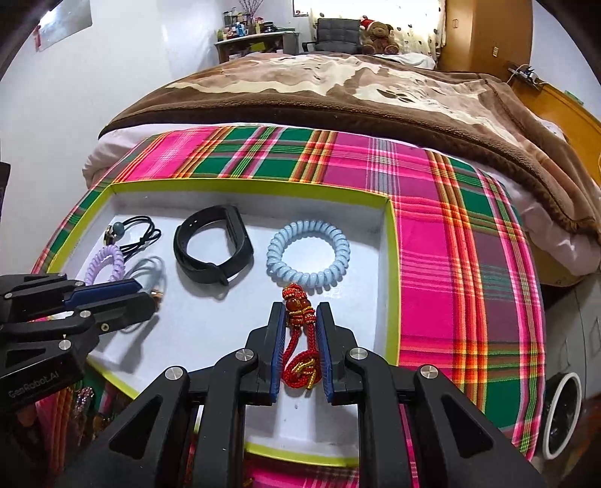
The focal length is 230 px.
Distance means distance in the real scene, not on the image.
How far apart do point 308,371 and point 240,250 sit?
7.9 cm

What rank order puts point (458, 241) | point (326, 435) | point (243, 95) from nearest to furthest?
point (326, 435), point (458, 241), point (243, 95)

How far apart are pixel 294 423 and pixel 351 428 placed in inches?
1.15

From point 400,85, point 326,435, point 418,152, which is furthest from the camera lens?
point 400,85

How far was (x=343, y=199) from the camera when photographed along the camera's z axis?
0.150 metres

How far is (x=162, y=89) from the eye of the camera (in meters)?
0.574

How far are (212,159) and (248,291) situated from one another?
7.02 inches

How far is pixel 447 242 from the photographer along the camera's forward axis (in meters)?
0.154

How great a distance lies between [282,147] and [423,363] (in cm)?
24.1

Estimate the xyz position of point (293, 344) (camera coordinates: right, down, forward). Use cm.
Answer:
(-0.3, 4.9, 11.8)

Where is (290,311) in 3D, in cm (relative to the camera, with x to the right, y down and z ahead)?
(-0.4, 3.3, 12.6)

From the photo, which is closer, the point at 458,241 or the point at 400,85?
the point at 458,241

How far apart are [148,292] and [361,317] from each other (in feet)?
0.475

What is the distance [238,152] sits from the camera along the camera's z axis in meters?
0.243

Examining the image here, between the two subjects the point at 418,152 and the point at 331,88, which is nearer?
the point at 418,152

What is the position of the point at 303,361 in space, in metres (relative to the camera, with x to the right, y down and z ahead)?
(0.002, 0.055, 0.108)

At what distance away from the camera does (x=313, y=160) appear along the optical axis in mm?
221

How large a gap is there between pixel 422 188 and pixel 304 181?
0.112 metres

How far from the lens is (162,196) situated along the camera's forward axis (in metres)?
0.181

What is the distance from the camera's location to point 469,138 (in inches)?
11.20

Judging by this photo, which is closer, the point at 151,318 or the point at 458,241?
the point at 151,318

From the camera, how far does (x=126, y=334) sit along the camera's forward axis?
0.397 feet

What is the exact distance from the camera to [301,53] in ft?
4.811
